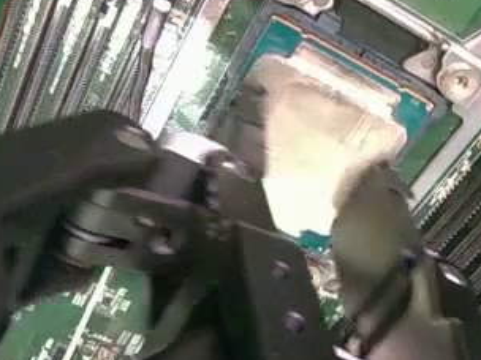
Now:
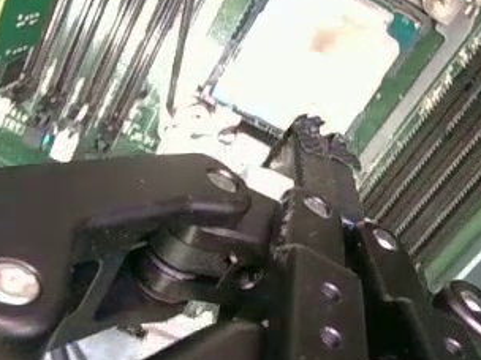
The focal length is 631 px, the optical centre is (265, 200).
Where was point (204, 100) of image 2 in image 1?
hidden
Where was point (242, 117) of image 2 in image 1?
hidden
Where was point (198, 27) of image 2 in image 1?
[160, 106]
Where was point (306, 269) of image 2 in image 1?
on the gripper
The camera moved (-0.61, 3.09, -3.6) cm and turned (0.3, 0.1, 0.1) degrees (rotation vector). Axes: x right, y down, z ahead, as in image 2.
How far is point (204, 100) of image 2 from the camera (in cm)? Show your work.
Same point in image 1: hidden, so can't triangulate
Depth by eye ≈ 20.5 cm
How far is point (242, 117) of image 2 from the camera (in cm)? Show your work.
Same point in image 1: hidden, so can't triangulate
Depth by eye ≈ 20.7 cm
